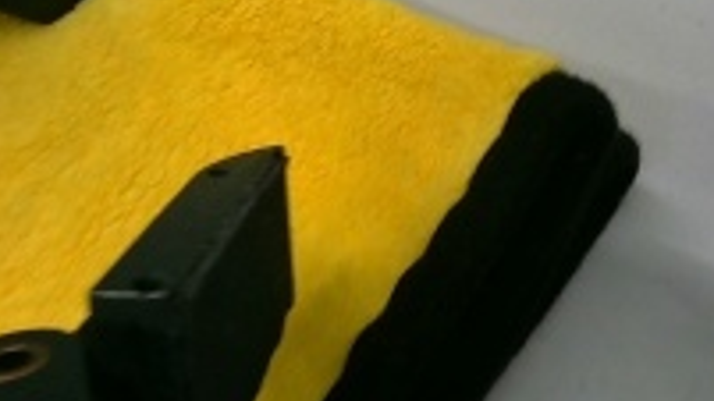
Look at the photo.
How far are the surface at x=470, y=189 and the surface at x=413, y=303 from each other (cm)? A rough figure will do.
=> Somewhere around 2 centimeters.
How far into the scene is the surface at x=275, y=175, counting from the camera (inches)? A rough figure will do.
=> It's 4 inches away.
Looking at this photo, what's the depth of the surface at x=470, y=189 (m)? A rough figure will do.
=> Looks like 0.13 meters.
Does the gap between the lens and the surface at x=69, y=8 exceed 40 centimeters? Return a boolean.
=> False
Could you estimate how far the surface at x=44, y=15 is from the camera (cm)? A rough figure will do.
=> 18 centimeters from the camera.
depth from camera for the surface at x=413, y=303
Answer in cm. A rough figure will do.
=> The surface at x=413, y=303 sits about 13 centimeters away.
